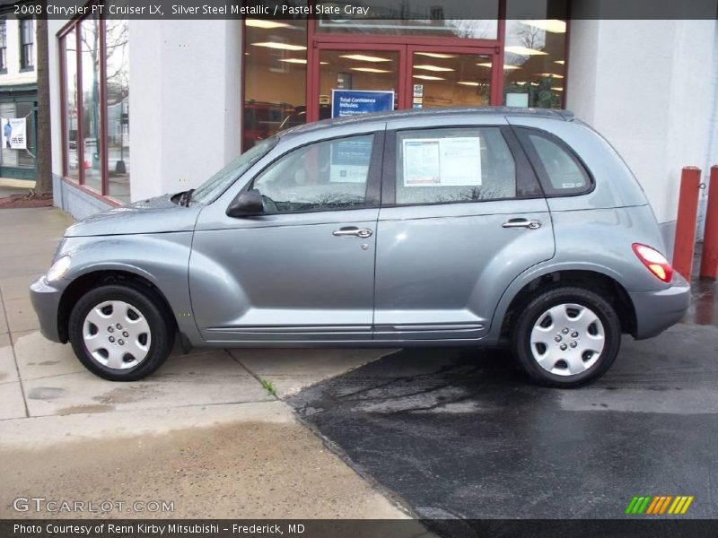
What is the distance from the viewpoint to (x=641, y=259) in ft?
15.8

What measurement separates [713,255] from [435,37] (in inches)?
162

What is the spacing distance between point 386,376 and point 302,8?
211 inches

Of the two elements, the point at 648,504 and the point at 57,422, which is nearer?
the point at 648,504

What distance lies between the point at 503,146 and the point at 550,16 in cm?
505

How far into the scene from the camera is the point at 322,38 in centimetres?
884

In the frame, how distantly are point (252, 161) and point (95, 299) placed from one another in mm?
1382

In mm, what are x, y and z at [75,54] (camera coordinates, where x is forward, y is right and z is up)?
(13141, -5000, 3796)

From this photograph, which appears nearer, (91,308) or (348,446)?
(348,446)

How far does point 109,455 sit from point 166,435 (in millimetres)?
359

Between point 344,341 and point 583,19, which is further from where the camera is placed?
point 583,19

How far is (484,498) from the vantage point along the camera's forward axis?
3.56m

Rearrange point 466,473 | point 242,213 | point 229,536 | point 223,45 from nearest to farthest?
point 229,536 → point 466,473 → point 242,213 → point 223,45

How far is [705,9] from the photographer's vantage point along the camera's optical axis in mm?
9141

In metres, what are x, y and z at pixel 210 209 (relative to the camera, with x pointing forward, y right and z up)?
(4.90, -0.98, 0.39)

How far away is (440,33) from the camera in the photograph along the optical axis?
29.7 feet

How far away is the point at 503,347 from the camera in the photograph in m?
5.14

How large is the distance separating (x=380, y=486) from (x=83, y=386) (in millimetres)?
2422

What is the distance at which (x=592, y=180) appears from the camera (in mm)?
4898

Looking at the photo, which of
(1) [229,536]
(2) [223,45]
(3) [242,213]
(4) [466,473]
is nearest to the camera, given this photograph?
(1) [229,536]

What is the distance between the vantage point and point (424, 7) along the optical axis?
9.09m

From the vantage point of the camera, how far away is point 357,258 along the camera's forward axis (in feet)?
15.8

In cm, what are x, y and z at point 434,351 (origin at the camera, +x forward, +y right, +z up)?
(591, 60, -65)
